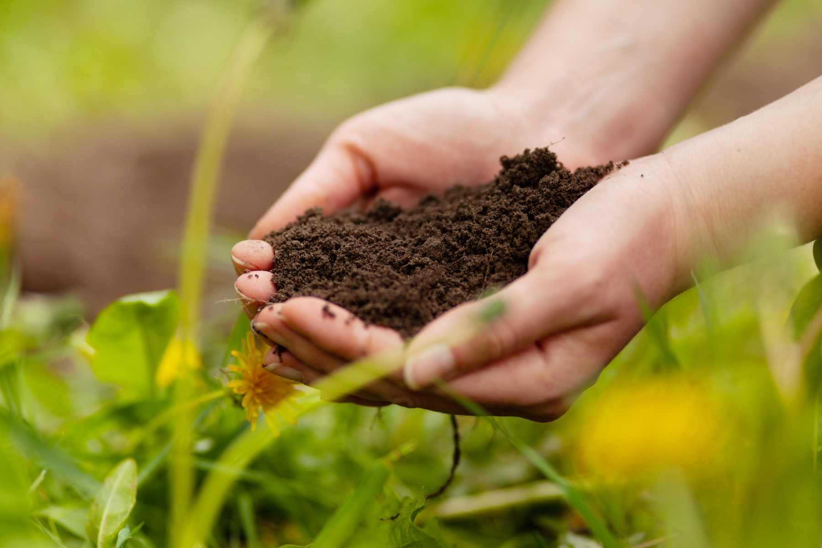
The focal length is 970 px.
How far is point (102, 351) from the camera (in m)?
0.388
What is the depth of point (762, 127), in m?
0.343
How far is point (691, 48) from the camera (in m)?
0.446
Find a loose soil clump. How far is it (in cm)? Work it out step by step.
Position in the image: (427, 245)
Opposite edges: (272, 299), (612, 168)
Apparent size = √((612 - 272)² + (299 - 168)²) = 364 px
Actual size ≈ 13.5 cm
Distance from the camera = focal length × actual size / apparent size = 970 × 13.5 / 364 = 36.0 cm
